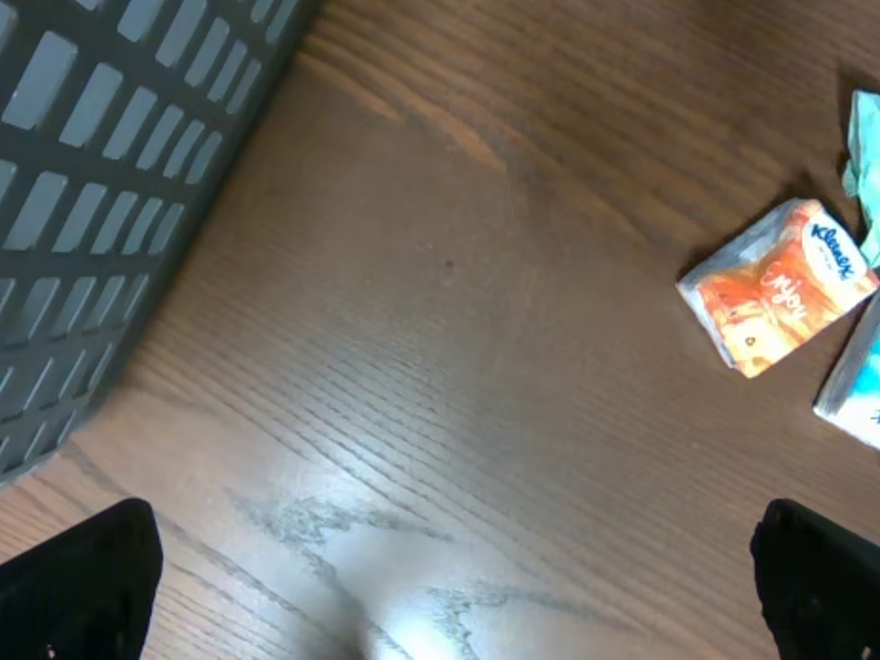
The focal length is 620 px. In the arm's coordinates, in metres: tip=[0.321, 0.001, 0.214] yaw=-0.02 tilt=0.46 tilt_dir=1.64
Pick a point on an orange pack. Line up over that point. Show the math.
Orange pack: at (784, 279)
Going straight down, the gripper lands at: (467, 384)
Offset right in the image ≈ 0.142 m
Offset up in the image ≈ 0.052 m
Image right, in the arm's axes = (cos(yaw), sin(yaw)) = (cos(-0.02), sin(-0.02)) = (1.000, -0.020)
Image up, in the arm's axes = (-sin(yaw), cos(yaw)) = (0.020, 1.000)
Move = offset right × image right + offset up × image up = 0.142 × (1.000, -0.020) + 0.052 × (0.020, 1.000) = (0.143, 0.049) m
New position = tip + move = (0.321, 0.001) + (0.143, 0.049) = (0.464, 0.050) m
Distance to move = √(0.143² + 0.049²) = 0.151 m
Lined up to begin with (within 0.02 m)? 0.151 ≥ 0.02, so no
